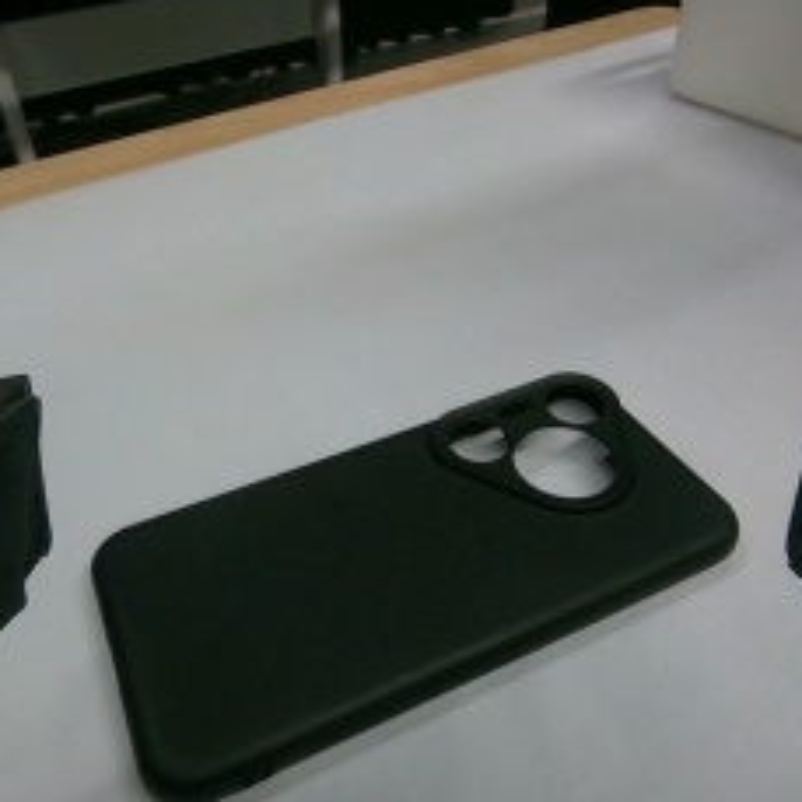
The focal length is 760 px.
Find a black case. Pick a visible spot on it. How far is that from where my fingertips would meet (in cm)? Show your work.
Where the fingertips would meet: at (411, 433), depth ≈ 11.4 cm
Black case: at (393, 576), depth ≈ 19.3 cm
Forward = object depth − fingertip depth = 19.3 − 11.4 = 7.9 cm
Right of the fingertips ≈ 0.2 cm
Down from the fingertips ≈ 4.2 cm
Distance = √(forward² + right² + down²) = √(7.9² + 0.2² + 4.2²) = 8.9 cm
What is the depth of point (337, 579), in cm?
19.3
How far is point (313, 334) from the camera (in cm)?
29.1
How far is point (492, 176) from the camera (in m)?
0.39
